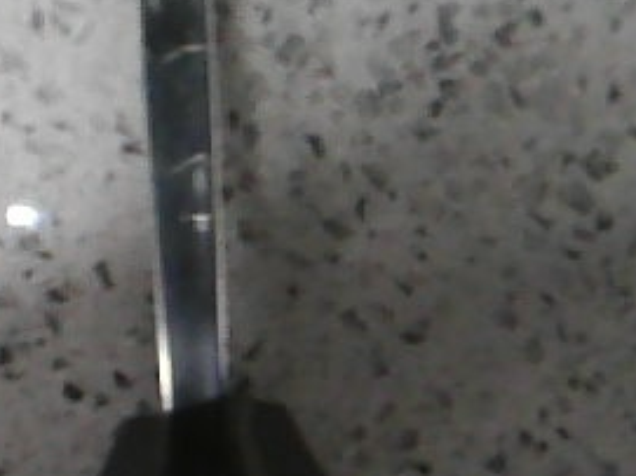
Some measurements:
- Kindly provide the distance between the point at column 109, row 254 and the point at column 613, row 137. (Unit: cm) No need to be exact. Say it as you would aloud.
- Six centimetres.
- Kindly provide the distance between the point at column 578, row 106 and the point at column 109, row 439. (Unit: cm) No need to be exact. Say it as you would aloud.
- Six centimetres.
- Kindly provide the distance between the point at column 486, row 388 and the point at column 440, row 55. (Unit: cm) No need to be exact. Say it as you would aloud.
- Four centimetres.
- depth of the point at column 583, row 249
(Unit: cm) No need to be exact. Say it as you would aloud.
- Thirteen centimetres.
